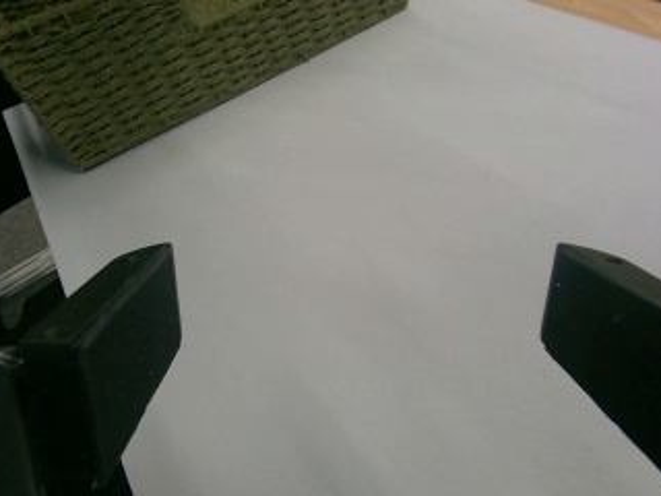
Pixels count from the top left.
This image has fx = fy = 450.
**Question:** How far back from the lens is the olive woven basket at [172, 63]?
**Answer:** About 37.7 centimeters.

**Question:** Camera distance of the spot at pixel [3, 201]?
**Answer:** The spot at pixel [3, 201] sits about 111.2 centimeters away.

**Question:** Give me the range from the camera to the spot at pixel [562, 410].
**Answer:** It's roughly 21.7 centimeters from the lens.

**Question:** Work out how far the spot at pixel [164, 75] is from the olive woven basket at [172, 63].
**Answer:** Approximately 1.3 centimeters.

